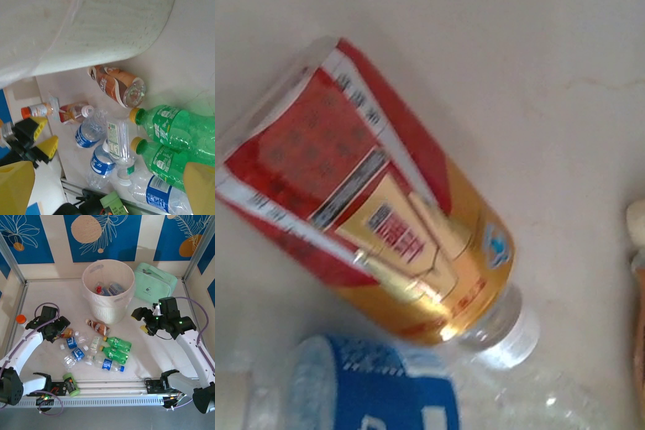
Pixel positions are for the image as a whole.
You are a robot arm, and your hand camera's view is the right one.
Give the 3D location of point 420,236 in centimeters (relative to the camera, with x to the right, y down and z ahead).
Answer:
(-0.3, 0.6, 14.1)

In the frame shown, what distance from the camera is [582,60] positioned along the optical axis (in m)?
0.222

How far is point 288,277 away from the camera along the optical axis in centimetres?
18.6

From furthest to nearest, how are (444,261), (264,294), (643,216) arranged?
(643,216) → (264,294) → (444,261)

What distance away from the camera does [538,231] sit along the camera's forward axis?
23.0cm

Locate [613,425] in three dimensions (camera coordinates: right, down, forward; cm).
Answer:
(10.3, 11.8, 27.7)

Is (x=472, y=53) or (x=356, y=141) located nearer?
(x=356, y=141)

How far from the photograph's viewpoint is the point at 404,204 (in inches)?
5.40

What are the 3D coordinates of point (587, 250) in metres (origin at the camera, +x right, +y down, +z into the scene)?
(0.078, 0.017, 0.244)

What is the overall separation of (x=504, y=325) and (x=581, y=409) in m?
0.118

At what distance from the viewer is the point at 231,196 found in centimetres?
12.3

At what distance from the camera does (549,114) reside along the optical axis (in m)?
0.220

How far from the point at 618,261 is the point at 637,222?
0.098ft

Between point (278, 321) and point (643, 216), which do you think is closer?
point (278, 321)

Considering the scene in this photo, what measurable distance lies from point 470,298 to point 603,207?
120 mm

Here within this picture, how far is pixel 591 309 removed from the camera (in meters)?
0.253

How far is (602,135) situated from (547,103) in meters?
0.037

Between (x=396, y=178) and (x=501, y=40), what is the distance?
0.101 meters

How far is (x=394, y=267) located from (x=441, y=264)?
0.015 meters

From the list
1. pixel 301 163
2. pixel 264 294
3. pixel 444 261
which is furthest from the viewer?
pixel 264 294

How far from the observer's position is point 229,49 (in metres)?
0.162

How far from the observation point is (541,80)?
8.47 inches

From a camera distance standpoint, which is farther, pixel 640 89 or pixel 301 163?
pixel 640 89
